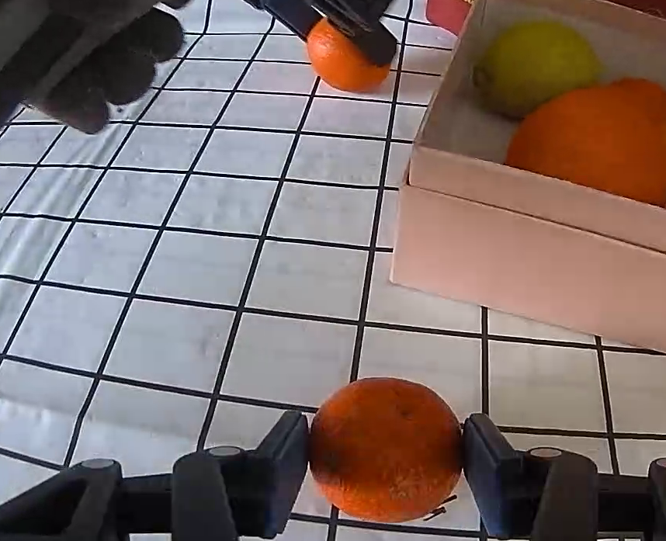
**Question:** Which one is more distant from the lens: the point at <499, 276> or the point at <175, 72>?
Options: the point at <499, 276> | the point at <175, 72>
**Answer:** the point at <175, 72>

**Question:** Which is closest to the camera between the point at <180, 374> and the point at <304, 524>?
Options: the point at <180, 374> | the point at <304, 524>
**Answer:** the point at <304, 524>

**Question:** please estimate depth for the point at <201, 299>
Options: 1757 mm | 452 mm | 891 mm | 229 mm
**Answer:** 229 mm

**Question:** What's the distance to the point at <566, 248> from the camera position?
Options: 189 mm | 329 mm
**Answer:** 189 mm

